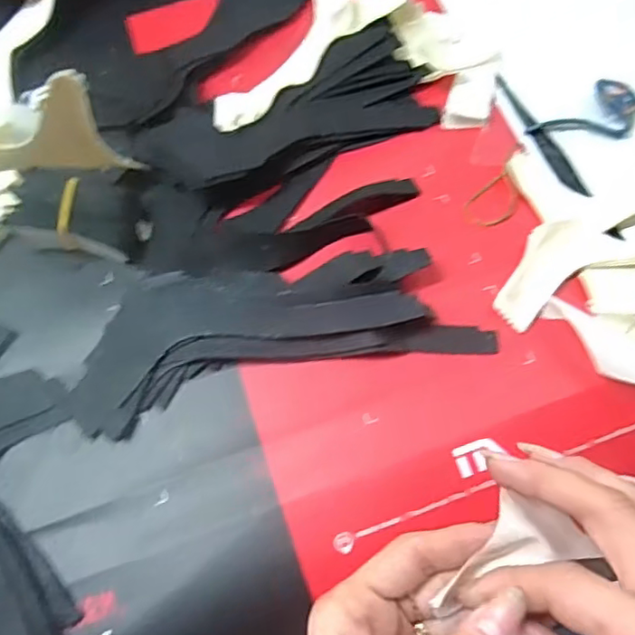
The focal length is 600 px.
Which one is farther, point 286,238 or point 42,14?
point 42,14

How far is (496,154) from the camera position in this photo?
39.3cm

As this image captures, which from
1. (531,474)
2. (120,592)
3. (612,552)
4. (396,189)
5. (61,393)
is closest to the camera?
(612,552)

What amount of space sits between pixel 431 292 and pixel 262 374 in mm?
112

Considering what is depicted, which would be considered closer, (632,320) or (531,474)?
(531,474)

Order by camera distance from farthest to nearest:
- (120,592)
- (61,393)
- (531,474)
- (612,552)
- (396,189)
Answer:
(396,189) → (61,393) → (120,592) → (531,474) → (612,552)

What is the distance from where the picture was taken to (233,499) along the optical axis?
1.068ft

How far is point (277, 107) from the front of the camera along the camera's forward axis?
1.294 feet

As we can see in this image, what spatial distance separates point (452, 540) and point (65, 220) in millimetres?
280

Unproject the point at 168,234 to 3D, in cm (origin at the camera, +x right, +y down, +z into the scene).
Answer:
(-9.4, -5.2, 38.3)

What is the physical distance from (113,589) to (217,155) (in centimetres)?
25.2

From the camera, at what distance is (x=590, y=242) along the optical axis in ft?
1.172

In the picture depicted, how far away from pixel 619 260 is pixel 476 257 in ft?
0.270

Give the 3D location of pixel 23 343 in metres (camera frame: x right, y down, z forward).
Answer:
(-0.178, 0.016, 0.370)

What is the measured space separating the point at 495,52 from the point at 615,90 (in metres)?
0.086

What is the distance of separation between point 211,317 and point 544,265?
0.197 m

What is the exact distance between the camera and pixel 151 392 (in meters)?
0.349

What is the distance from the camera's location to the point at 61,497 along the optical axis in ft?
1.100

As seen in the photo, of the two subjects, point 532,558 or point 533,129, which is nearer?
point 532,558

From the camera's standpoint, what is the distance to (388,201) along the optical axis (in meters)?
0.392

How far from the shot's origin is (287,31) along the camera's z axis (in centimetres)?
43.6

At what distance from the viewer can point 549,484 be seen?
22.3 centimetres

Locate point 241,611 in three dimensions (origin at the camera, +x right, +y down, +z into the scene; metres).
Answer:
(-0.039, 0.153, 0.311)
